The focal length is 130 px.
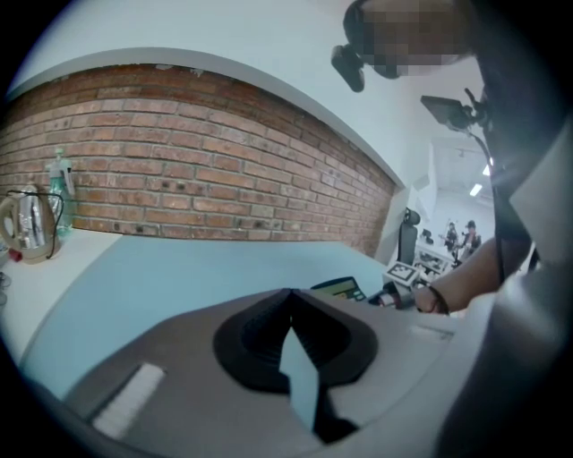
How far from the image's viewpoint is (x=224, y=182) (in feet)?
1.605

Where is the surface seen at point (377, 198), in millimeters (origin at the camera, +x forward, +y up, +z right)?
(1137, 263, 833)

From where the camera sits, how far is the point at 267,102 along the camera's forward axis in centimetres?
45.7

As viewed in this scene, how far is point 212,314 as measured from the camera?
0.064 meters

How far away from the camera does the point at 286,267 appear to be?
0.482 metres

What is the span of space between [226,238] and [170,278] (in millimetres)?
303

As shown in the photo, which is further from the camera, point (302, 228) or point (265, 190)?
point (302, 228)

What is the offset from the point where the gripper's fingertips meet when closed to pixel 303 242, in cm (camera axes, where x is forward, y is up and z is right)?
(66.3, -4.5, 7.2)

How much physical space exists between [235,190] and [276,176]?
0.194 m

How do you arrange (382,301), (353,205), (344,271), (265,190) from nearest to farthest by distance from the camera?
(382,301) → (344,271) → (265,190) → (353,205)

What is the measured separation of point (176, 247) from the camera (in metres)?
0.401

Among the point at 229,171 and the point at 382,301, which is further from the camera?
the point at 229,171

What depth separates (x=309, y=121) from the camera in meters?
0.581

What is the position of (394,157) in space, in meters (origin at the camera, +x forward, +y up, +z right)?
(0.869, 0.555, 0.855)

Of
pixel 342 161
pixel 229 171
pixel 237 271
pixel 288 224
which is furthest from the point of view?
pixel 342 161

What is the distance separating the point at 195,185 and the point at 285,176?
38.4 centimetres

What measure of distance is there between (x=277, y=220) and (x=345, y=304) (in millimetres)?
599

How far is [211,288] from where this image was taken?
0.292 m

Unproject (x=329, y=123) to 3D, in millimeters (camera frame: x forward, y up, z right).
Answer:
(574, 517, 206)

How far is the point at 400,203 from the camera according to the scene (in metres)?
1.268

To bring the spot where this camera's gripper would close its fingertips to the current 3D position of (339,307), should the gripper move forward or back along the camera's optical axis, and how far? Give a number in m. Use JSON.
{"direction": "back", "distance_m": 0.035}

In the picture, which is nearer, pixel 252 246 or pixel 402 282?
pixel 402 282

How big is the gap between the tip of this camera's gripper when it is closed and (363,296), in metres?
0.248

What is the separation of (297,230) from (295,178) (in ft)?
0.913

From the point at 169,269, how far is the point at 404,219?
70.88 inches

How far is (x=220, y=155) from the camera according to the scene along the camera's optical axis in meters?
0.450

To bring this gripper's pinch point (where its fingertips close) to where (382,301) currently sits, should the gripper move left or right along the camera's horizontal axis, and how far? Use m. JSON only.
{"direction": "right", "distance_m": 0.171}
